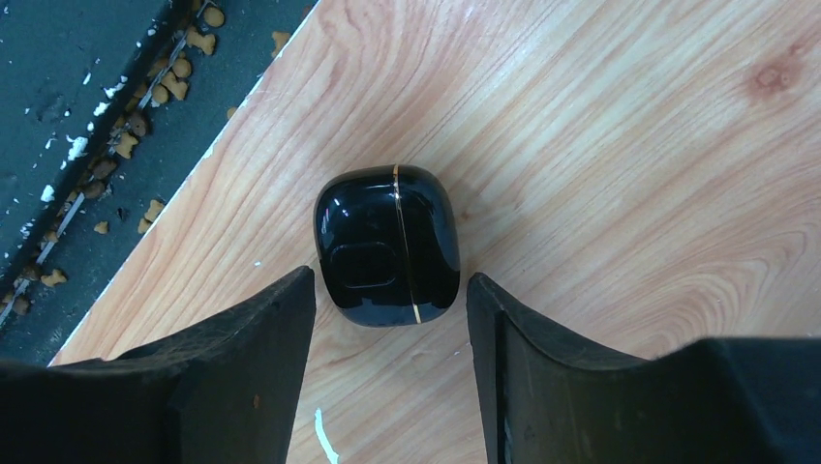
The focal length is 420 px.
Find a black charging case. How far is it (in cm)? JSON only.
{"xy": [383, 217], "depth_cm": 12.3}
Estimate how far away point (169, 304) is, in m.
0.164
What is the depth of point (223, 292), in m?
0.161
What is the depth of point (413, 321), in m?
0.137
